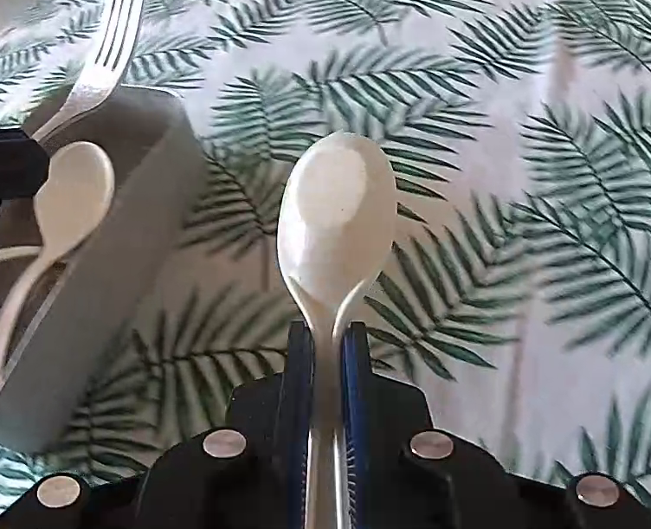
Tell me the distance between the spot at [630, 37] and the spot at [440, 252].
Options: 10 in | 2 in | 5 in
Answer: 10 in
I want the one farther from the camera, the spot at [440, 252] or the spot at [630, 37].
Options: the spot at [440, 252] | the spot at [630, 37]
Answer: the spot at [630, 37]
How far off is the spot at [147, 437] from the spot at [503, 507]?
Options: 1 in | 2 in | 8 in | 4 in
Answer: 8 in
